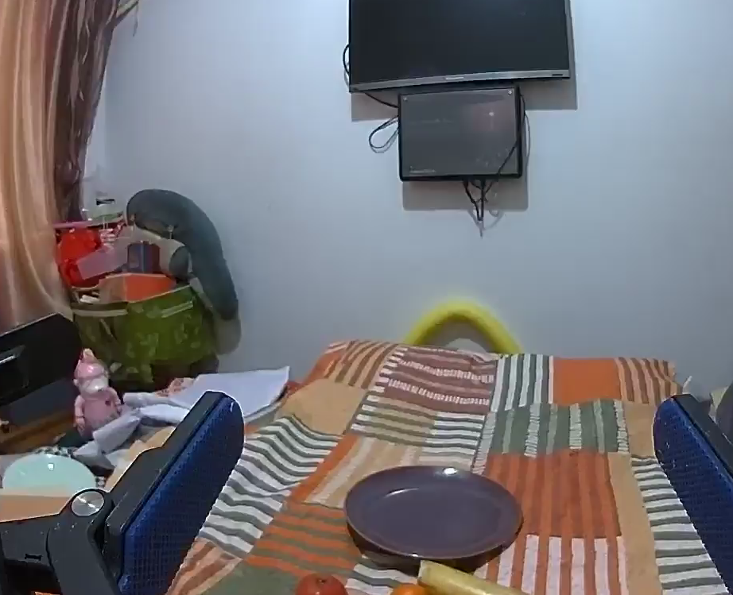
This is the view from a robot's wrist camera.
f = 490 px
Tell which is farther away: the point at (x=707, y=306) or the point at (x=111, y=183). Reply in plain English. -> Probably the point at (x=111, y=183).
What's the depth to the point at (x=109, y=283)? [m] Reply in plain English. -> The point at (x=109, y=283) sits about 1.60 m away.
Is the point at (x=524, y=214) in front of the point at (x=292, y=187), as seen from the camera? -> Yes.
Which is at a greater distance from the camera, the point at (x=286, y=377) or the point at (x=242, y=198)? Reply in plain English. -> Probably the point at (x=242, y=198).
